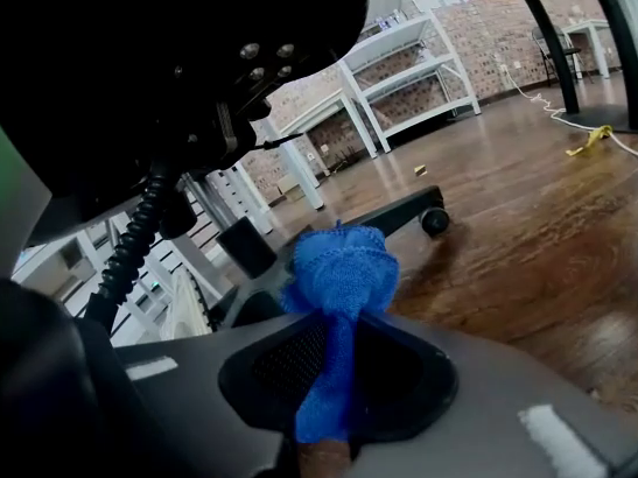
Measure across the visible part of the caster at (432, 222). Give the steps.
Actual size ≈ 5.9 cm
Opposite edges: (424, 231), (445, 210)
Size in pixels = √((445 - 424)² + (231 - 210)²) = 30 px
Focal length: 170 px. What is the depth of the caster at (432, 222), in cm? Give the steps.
Distance from the camera = focal length × actual size / size in pixels = 170 × 5.9 / 30 = 33.4 cm
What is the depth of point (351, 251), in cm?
10.9
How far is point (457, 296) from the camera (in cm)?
21.6
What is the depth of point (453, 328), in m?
0.18
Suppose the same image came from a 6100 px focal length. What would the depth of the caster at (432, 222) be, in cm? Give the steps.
Distance from the camera = focal length × actual size / size in pixels = 6100 × 5.9 / 30 = 1199.7 cm
